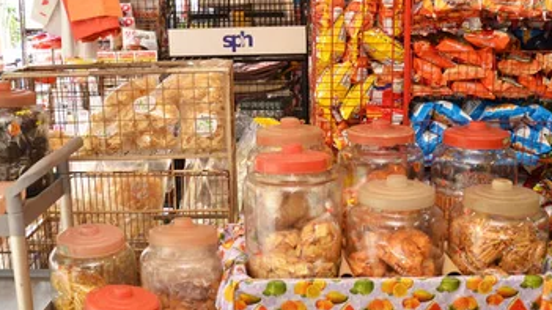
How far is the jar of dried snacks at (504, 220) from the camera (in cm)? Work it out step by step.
Opposite edges: (448, 227), (549, 228)
Physical span: about 29.9 cm
Span in the image = sqrt((549 - 448)^2 + (228 - 227)^2) = 101 px
Focal length: about 710 px
Distance = focal length * physical span / span in the image = 710 * 29.9 / 101 = 210.2 cm
